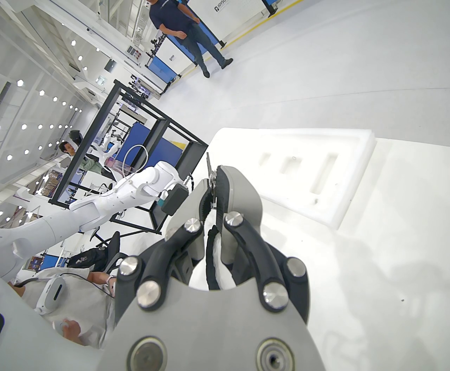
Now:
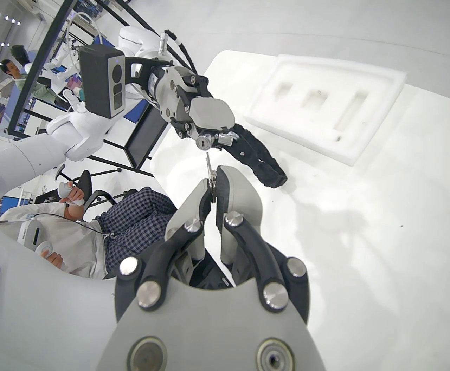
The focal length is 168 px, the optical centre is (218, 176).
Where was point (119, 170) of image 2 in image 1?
[145, 231]
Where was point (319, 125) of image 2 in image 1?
[297, 188]
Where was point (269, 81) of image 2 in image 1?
[254, 152]
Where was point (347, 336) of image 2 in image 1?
out of view
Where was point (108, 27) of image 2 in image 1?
hidden
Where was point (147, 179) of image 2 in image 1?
hidden
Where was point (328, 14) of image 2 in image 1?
[321, 78]
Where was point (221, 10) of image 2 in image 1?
[232, 90]
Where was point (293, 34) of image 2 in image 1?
[292, 100]
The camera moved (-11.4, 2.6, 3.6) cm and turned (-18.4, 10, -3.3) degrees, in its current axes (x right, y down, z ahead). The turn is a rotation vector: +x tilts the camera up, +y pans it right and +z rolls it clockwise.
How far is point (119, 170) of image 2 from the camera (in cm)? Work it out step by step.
Match in image 1: (145, 231)
Lens distortion: small
Corrected for the turn = (145, 231) rotated by (18.4, -10, 3.3) degrees = (110, 172)
Shift in x = 110 - 119 = -9 px, too small to triangulate
Depth ≈ 210.8 cm
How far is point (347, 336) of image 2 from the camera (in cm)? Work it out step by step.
Match in image 1: out of view, so can't triangulate
Depth ≈ 27.5 cm
